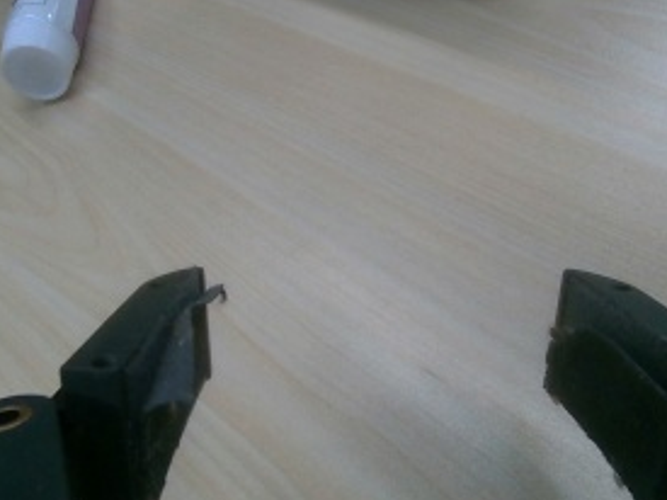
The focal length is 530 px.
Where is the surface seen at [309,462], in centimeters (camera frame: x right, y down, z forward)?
(-0.6, 5.3, 13.0)

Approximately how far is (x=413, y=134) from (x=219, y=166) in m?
0.07

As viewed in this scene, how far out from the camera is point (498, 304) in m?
0.15

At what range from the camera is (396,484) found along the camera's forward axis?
4.88 inches

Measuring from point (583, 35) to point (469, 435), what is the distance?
0.16 metres

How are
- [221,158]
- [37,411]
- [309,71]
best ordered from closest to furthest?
[37,411], [221,158], [309,71]

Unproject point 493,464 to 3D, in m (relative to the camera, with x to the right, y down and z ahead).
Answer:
(0.038, 0.051, 0.123)

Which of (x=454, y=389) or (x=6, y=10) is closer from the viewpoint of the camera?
(x=454, y=389)

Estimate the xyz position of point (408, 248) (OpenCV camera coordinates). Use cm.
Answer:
(2.3, 0.0, 16.2)

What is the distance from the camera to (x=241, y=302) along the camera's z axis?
16.0cm

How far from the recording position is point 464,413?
131 millimetres

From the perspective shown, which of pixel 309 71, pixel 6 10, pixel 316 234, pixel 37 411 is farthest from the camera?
pixel 6 10

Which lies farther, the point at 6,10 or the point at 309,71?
the point at 6,10

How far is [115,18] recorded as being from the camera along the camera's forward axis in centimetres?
27.1

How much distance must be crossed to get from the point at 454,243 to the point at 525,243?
0.067 feet

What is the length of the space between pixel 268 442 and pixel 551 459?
0.226 ft

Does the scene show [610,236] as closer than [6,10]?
Yes

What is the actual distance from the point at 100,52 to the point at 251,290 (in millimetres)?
166

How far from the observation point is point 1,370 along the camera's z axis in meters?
0.16

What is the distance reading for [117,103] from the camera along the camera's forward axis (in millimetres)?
229

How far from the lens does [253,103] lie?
0.701 feet

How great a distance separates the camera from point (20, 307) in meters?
0.17
